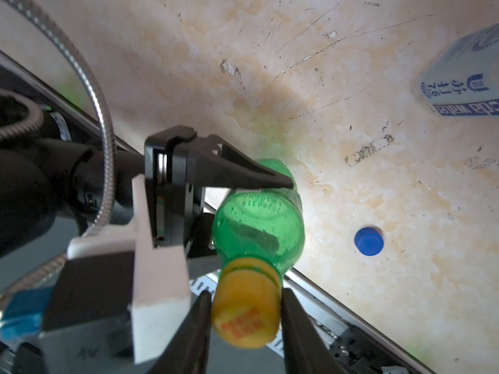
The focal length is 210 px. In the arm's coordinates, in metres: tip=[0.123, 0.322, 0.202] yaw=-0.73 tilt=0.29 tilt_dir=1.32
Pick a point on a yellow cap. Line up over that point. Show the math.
Yellow cap: pixel (246, 325)
Where the gripper would land: (247, 304)
Offset right in the picture ≈ 0.002 m
Offset up in the picture ≈ 0.003 m
Picture right, in the arm's axes = (cos(yaw), sin(yaw)) = (cos(-0.73), sin(-0.73)) = (0.745, -0.667)
Picture up, in the arm's axes = (-sin(yaw), cos(yaw)) = (0.667, 0.745)
Move = offset right × picture right + offset up × picture up = 0.002 × (0.745, -0.667) + 0.003 × (0.667, 0.745) = (0.003, 0.001) m
New position = tip + move = (0.123, 0.322) + (0.003, 0.001) = (0.126, 0.323) m
Length of the move = √(0.003² + 0.001²) = 0.003 m
Lined up before the move (within 0.02 m)? 0.003 < 0.02, so yes
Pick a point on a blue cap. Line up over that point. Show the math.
Blue cap: pixel (369, 241)
Where the gripper would land: (247, 304)
Offset right in the picture ≈ 0.132 m
Offset up in the picture ≈ -0.051 m (measured parallel to the ground, though from here the point appears above the landing spot)
Picture right, in the arm's axes = (cos(yaw), sin(yaw)) = (cos(-0.73), sin(-0.73)) = (0.745, -0.667)
Picture up, in the arm's axes = (-sin(yaw), cos(yaw)) = (0.667, 0.745)
Move = offset right × picture right + offset up × picture up = 0.132 × (0.745, -0.667) + (-0.051) × (0.667, 0.745) = (0.064, -0.126) m
New position = tip + move = (0.123, 0.322) + (0.064, -0.126) = (0.187, 0.196) m
Length of the move = √(0.064² + (-0.126)²) = 0.141 m
Lined up before the move (within 0.02 m)? 0.141 ≥ 0.02, so no
